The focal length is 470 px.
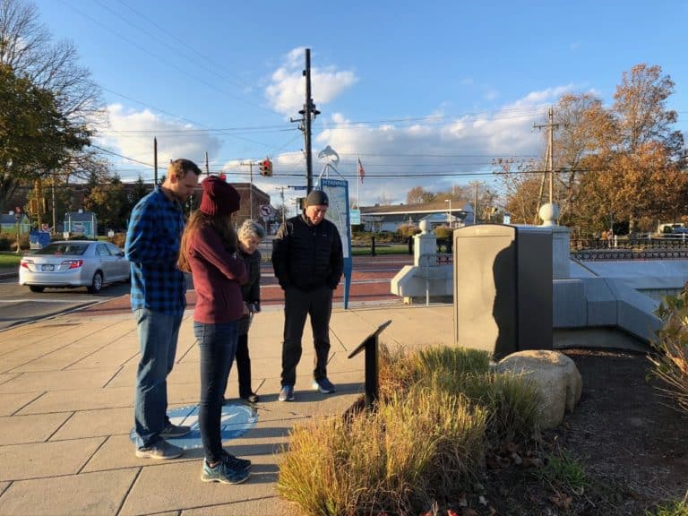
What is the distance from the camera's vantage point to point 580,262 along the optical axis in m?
7.60

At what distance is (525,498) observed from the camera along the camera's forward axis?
255 centimetres

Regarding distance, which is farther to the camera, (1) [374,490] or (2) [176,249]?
(2) [176,249]

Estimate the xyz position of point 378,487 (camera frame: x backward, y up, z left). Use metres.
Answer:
(-2.29, -1.11, -0.17)

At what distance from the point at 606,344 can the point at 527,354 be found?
2.80m

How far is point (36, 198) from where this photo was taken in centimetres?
3622

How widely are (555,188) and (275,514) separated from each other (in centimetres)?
4703

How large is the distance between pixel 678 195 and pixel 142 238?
42.0 metres

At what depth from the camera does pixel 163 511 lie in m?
2.56

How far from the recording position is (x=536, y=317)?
4742 mm

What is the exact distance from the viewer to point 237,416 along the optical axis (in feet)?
12.9

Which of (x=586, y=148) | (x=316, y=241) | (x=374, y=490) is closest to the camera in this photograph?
(x=374, y=490)

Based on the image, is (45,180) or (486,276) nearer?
(486,276)

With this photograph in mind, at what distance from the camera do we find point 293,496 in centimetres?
237

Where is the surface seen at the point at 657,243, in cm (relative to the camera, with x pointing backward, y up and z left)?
(-2878, 90, -1910)

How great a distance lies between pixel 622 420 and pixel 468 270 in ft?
6.58

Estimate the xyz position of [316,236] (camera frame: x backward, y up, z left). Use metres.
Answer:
(-4.33, 0.19, 0.25)

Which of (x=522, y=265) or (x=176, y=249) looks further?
(x=522, y=265)

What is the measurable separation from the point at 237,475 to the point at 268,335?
4.35m

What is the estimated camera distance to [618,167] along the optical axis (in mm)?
35875

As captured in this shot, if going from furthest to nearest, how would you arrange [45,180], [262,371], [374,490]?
[45,180], [262,371], [374,490]

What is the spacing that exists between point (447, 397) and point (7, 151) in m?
22.3

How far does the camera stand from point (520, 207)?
43.6 meters
